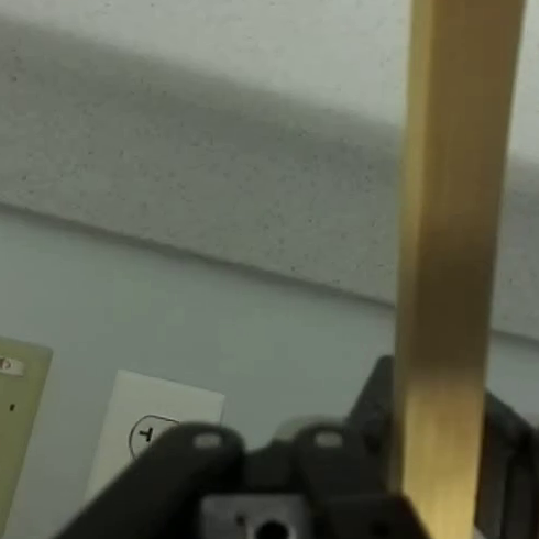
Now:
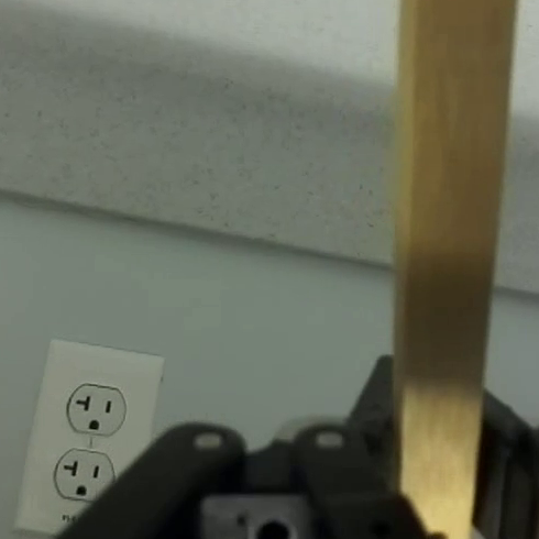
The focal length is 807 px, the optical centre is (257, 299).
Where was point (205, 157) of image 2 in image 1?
[275, 202]
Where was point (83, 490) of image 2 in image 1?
hidden
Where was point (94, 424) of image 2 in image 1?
hidden
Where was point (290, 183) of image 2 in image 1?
[356, 231]
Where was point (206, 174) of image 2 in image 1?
[275, 218]
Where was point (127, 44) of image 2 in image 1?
[209, 91]
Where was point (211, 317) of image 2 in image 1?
[272, 356]
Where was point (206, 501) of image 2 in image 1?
on the gripper
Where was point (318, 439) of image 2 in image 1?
on the gripper
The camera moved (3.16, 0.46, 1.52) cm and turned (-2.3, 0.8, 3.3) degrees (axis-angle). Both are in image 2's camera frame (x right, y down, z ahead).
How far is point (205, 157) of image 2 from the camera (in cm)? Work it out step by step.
Match in image 1: (275, 202)
Lens distortion: small
Without the rotation = (275, 202) rotated by (2.3, -0.8, -3.3) degrees = (257, 168)
Shift in x = 257 - 205 = 52 px
Pixels from centre = 257 - 257 = 0 px
Depth = (focal length * move right - pixels from centre * move ahead) / shift = (807 * 3.16 - 0 * 1.52) / 52 = (2550.12 - 0) / 52 = 2550.12 / 52 = 49.0 cm
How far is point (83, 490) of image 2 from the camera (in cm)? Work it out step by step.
Match in image 1: hidden, so can't triangulate
Depth by eye: about 46.9 cm
